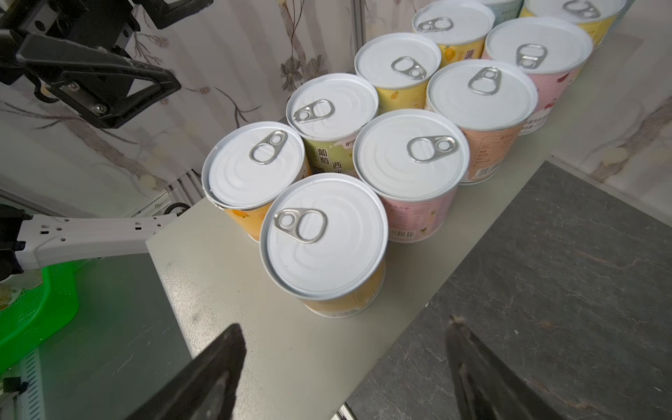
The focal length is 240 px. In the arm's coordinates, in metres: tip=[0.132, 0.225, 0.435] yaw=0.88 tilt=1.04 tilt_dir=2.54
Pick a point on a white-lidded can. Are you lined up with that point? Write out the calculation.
White-lidded can: pixel (411, 147)
Spot straight below the gripper: (360, 348)
Offset right in the picture ≈ 0.044 m
Offset up in the picture ≈ 0.108 m
Picture right, in the arm's axes = (cos(yaw), sin(yaw)) = (cos(0.88), sin(0.88)) = (0.637, 0.771)
Picture up, in the arm's axes = (-sin(yaw), cos(yaw)) = (-0.771, 0.637)
Move = offset right · picture right + offset up · picture up = 0.044 · (0.637, 0.771) + 0.108 · (-0.771, 0.637) = (-0.055, 0.103) m
New position = tip + move = (0.132, 0.225) + (-0.055, 0.103) = (0.077, 0.328) m
Length of the move = √((-0.055)² + 0.103²) = 0.117 m
Lined up (within 0.02 m)? 0.117 ≥ 0.02, so no
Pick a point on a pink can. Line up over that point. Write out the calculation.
Pink can: pixel (547, 46)
Spot straight below the gripper: (360, 348)
Offset right in the picture ≈ 0.166 m
Offset up in the picture ≈ 0.196 m
Picture right, in the arm's axes = (cos(yaw), sin(yaw)) = (cos(0.88), sin(0.88)) = (0.637, 0.771)
Picture up, in the arm's axes = (-sin(yaw), cos(yaw)) = (-0.771, 0.637)
Move = offset right · picture right + offset up · picture up = 0.166 · (0.637, 0.771) + 0.196 · (-0.771, 0.637) = (-0.045, 0.253) m
New position = tip + move = (0.132, 0.225) + (-0.045, 0.253) = (0.087, 0.478) m
Length of the move = √((-0.045)² + 0.253²) = 0.257 m
Lined up before moving (within 0.02 m)? 0.257 ≥ 0.02, so no
